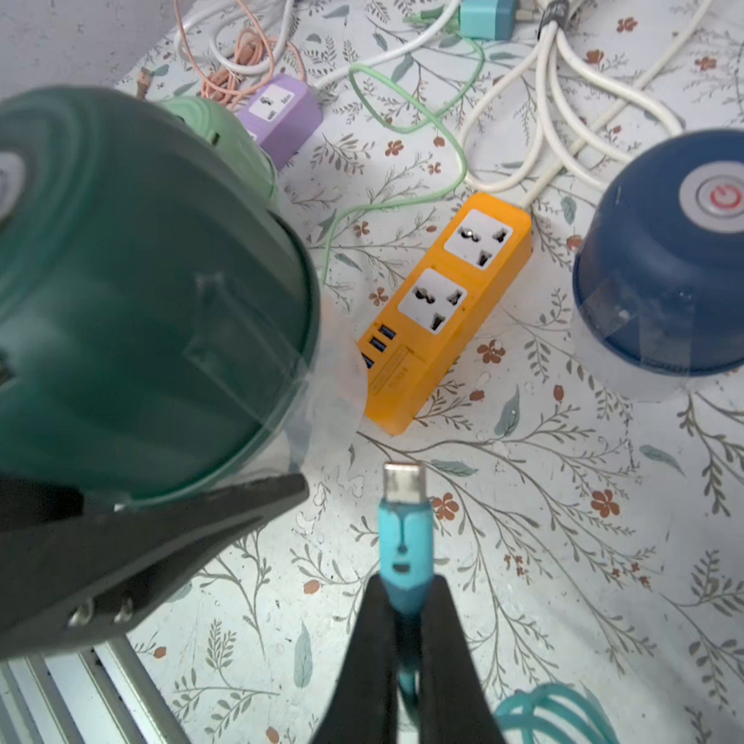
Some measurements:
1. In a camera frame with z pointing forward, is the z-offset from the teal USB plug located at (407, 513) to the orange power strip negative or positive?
Positive
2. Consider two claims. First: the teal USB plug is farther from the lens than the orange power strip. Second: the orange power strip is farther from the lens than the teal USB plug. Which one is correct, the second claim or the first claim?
The second claim
